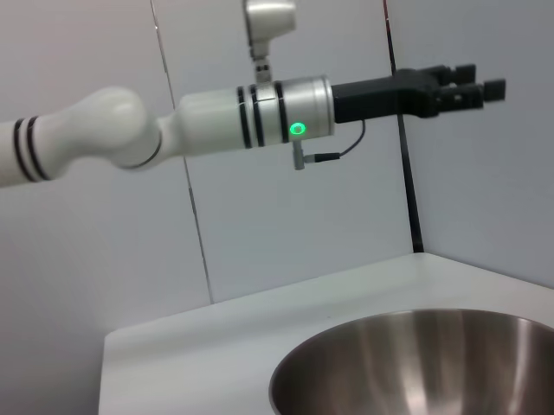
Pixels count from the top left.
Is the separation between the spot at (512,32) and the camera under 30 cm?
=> No.
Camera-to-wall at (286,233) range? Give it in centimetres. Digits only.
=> 93.1
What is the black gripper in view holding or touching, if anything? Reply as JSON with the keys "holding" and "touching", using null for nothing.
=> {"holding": null, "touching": null}
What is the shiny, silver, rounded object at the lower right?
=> A metal bowl
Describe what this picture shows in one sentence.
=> A white robot arm with a black gripper and a glowing green ring reaches across a white work area, with a shiny metal bowl at the lower right.
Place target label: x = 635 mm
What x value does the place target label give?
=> The label gives an x value of 635 mm.
